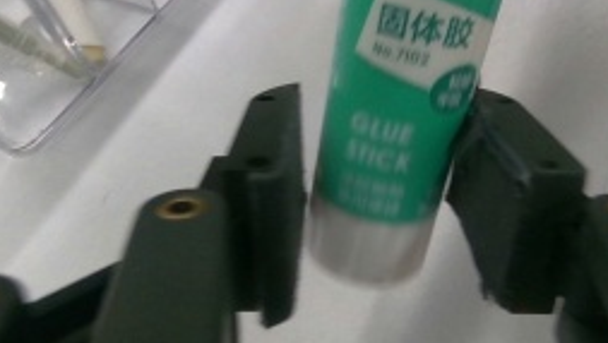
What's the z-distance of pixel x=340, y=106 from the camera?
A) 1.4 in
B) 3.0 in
B)
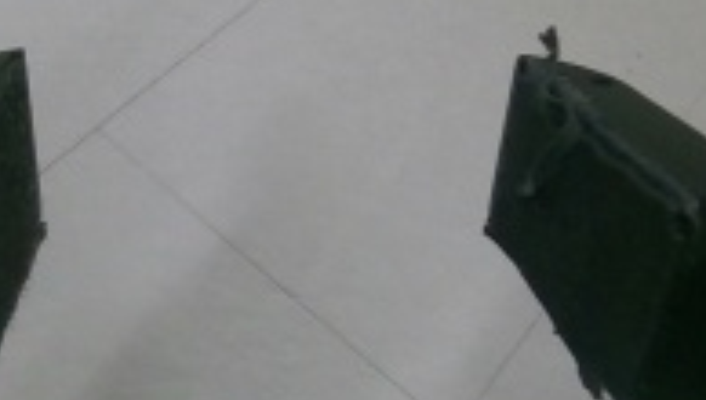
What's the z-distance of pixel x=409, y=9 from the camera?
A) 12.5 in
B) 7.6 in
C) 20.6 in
B)
